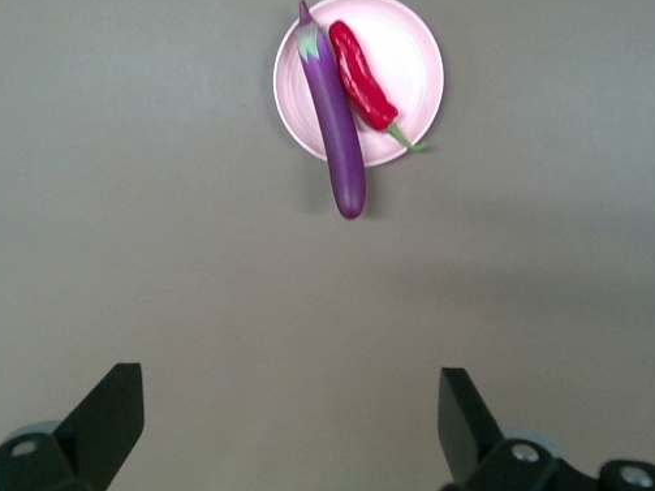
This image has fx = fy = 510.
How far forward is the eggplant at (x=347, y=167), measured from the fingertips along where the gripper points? 40.5 centimetres.
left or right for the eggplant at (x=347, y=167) Right.
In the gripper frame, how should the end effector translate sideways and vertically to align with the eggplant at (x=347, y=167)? Right: 3.6 centimetres, then up: 7.0 centimetres.
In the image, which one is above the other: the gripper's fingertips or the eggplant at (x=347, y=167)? The eggplant at (x=347, y=167).
